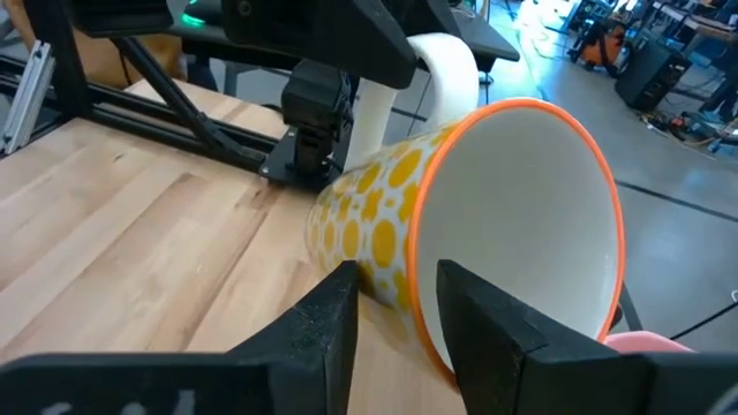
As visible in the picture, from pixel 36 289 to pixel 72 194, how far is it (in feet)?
0.463

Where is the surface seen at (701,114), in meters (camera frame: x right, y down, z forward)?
(2.855, -0.814, 3.129)

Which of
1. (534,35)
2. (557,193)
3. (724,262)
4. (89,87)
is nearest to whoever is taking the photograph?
(557,193)

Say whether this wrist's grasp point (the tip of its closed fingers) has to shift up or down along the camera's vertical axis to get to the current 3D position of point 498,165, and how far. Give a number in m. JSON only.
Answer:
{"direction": "up", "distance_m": 0.035}

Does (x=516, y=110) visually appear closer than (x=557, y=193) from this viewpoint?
Yes

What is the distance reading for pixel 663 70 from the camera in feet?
9.937

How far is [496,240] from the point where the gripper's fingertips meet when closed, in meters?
0.059

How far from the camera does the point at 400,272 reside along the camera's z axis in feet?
0.302

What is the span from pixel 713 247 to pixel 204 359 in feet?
8.763

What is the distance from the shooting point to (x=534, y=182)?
135mm

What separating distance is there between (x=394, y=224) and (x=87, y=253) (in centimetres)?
44.0

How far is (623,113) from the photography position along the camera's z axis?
10.475 ft

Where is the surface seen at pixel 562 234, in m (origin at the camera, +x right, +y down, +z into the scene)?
(0.073, 0.009, 0.138)

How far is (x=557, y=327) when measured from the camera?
6.6 cm

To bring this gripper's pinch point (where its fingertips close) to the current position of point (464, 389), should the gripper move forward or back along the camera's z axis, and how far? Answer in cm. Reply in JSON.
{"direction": "back", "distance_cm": 2.4}

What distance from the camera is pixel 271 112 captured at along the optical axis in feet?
2.301

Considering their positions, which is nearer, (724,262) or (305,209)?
(305,209)

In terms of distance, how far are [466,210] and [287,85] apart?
37.3 centimetres

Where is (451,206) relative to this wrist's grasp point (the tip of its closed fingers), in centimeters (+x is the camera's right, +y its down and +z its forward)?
(2.3, -2.0, 3.7)

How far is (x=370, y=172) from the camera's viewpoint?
0.121 metres

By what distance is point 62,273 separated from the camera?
37.9 cm

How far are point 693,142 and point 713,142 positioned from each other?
147mm

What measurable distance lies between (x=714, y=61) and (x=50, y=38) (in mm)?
4472

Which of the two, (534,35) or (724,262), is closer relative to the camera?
(724,262)

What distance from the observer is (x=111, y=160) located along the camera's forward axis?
511 mm

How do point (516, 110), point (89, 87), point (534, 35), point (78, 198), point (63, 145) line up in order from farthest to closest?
point (534, 35) → point (89, 87) → point (63, 145) → point (78, 198) → point (516, 110)

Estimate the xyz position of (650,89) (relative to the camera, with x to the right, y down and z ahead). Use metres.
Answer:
(2.427, -1.031, 3.132)
